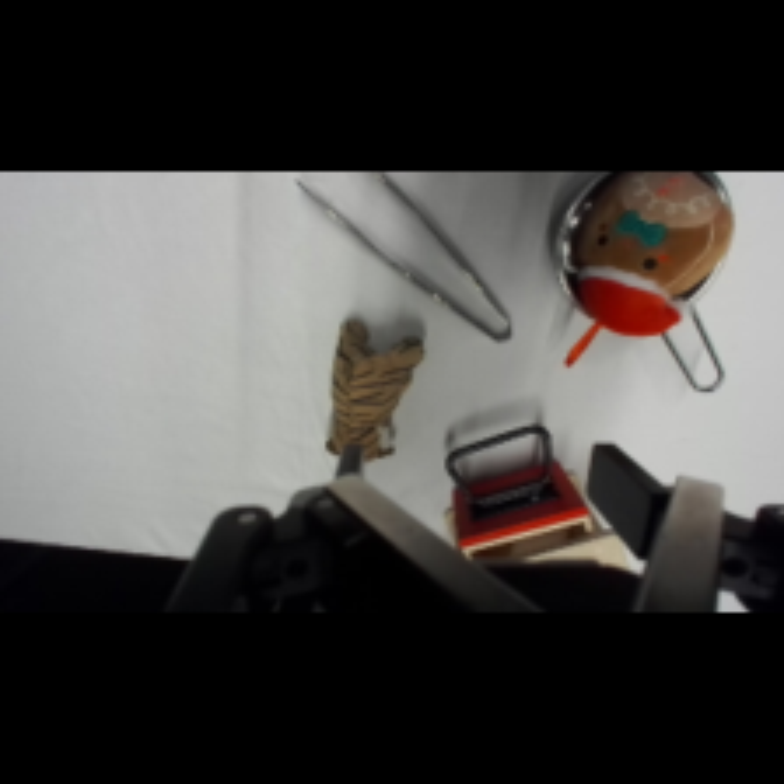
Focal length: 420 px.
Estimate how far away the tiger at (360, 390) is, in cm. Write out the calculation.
Actual size ≈ 6.1 cm
Edge pixels: (333, 382), (397, 401)
Apparent size = sqrt((397 - 333)^2 + (401 - 382)^2) = 67 px
Distance = focal length * actual size / apparent size = 420 * 6.1 / 67 = 38.2 cm
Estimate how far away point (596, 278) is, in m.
0.334
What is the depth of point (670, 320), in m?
0.323
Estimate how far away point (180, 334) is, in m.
0.437
